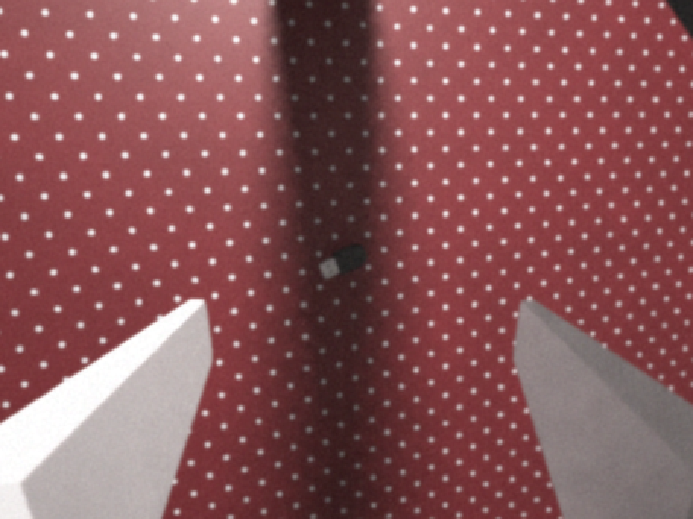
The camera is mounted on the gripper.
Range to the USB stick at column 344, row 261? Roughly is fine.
0.37 metres.

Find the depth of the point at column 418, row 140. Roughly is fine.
0.38 metres.

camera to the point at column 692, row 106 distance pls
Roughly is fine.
0.42 metres.

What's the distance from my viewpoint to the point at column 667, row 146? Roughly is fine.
0.42 metres.

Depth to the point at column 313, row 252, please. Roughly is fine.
0.38 metres.

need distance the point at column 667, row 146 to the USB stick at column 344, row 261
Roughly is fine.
0.30 metres.

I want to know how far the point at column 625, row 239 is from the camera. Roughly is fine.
0.43 metres.

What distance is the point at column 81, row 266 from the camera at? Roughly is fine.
0.35 metres.

